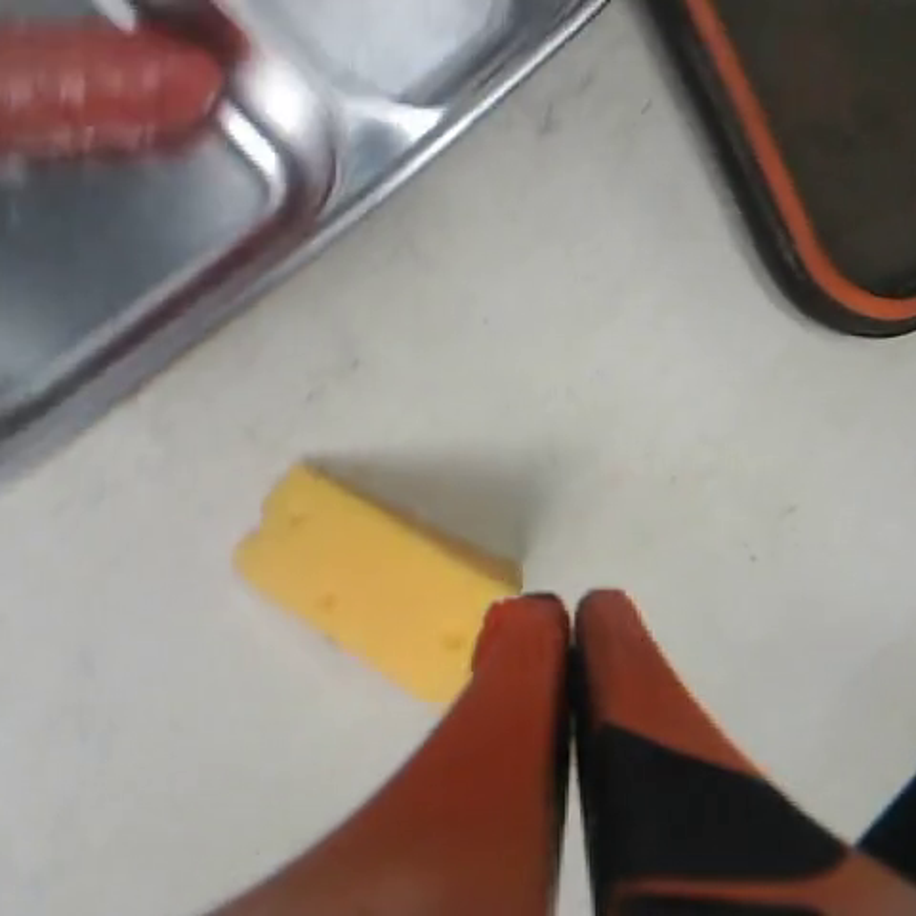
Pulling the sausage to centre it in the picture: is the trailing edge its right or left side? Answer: Left
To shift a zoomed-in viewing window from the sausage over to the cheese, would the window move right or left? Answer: Right
